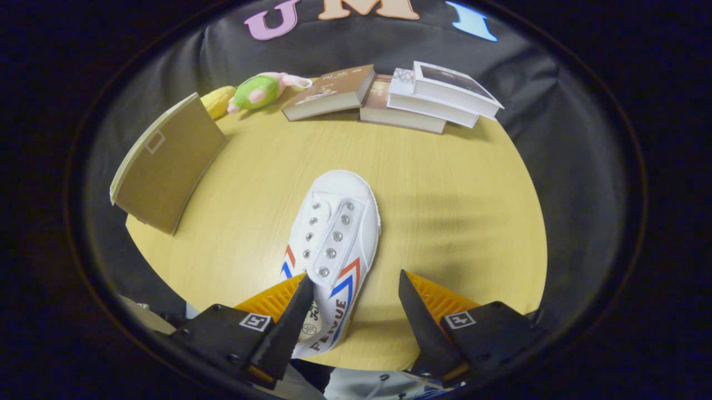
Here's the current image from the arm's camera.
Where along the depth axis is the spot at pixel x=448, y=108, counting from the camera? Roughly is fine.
25 cm
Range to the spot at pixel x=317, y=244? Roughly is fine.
16 cm
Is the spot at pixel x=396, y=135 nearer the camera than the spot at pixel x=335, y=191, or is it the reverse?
the spot at pixel x=335, y=191
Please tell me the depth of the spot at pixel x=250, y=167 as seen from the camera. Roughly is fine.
28 cm
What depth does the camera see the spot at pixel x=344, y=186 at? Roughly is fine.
20 cm
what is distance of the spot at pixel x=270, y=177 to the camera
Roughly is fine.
27 cm
